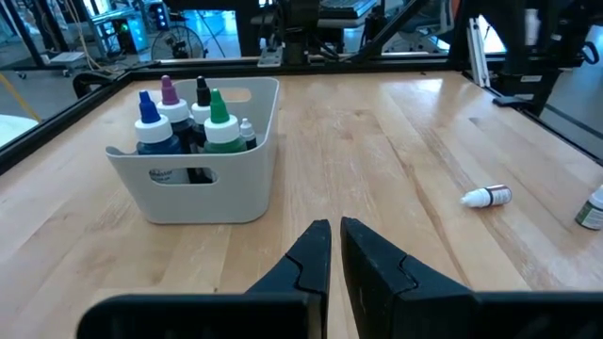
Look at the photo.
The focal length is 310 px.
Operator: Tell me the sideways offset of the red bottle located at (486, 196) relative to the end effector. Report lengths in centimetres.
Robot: It's 16.5cm right.
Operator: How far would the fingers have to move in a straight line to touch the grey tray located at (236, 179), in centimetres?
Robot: 16.1cm, roughly.
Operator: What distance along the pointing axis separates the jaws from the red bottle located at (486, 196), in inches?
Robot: The red bottle located at (486, 196): 6.7in.
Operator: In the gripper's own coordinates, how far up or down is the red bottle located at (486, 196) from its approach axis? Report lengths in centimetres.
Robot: Move the gripper 6.5cm down.
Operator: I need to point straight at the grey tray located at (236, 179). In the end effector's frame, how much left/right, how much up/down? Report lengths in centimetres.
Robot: Move 6.7cm left and 3.7cm down.
